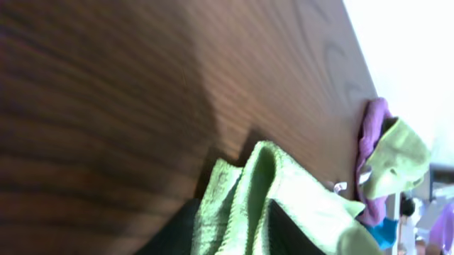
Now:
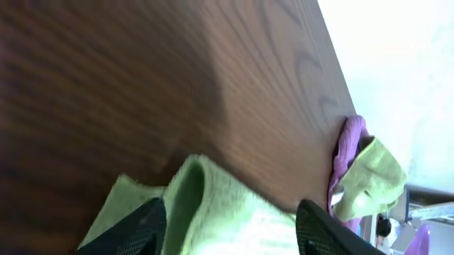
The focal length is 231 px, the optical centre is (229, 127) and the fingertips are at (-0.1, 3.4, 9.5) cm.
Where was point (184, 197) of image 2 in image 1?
[259, 174]
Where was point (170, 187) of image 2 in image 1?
[246, 168]
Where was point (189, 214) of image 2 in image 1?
[264, 187]
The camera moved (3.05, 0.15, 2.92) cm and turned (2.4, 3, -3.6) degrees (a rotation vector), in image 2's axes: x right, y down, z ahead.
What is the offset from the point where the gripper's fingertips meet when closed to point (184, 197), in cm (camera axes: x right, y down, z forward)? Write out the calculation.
Same point in image 1: (259, 174)
Lens distortion: small
With the camera's turn undone = (259, 174) rotated by (-2.4, -3, 3.6) degrees = (244, 185)
Shift in x = 244 - 184 = 60 px
Pixels from centre = 244 - 229 = 15 px
Depth = (focal length · move right - pixels from centre · move ahead) / shift = (231 · 3.05 - 15 · 2.92) / 60 = (704.55 - 43.8) / 60 = 660.75 / 60 = 11.0 cm
Right of the camera = (x - centre x) · depth / focal length = (184 - 229) · 11.0 / 231 = -2.1 cm
Down from the camera = (y - centre y) · depth / focal length = (197 - 127) · 11.0 / 231 = 3.3 cm
Offset = (right, down, depth) - fingertips = (-2.1, 3.3, 11.0) - (-0.1, 3.4, 9.5) = (-2.0, -0.1, 1.5) cm
Between the fingers? maybe
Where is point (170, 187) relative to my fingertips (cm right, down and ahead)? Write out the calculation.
Same point in image 1: (246, 168)
Lens distortion: small
With the camera's turn undone = (246, 168) rotated by (-2.4, -3, 3.6) degrees = (231, 179)
Shift in x = 231 - 170 = 61 px
Pixels from centre = 231 - 229 = 2 px
Depth = (focal length · move right - pixels from centre · move ahead) / shift = (231 · 3.05 - 2 · 2.92) / 61 = (704.55 - 5.84) / 61 = 698.71 / 61 = 11.5 cm
Right of the camera = (x - centre x) · depth / focal length = (170 - 229) · 11.5 / 231 = -2.9 cm
Down from the camera = (y - centre y) · depth / focal length = (187 - 127) · 11.5 / 231 = 3.0 cm
Offset = (right, down, depth) - fingertips = (-2.9, 3.0, 11.5) - (-0.1, 3.4, 9.5) = (-2.8, -0.4, 2.0) cm
Between the fingers? no
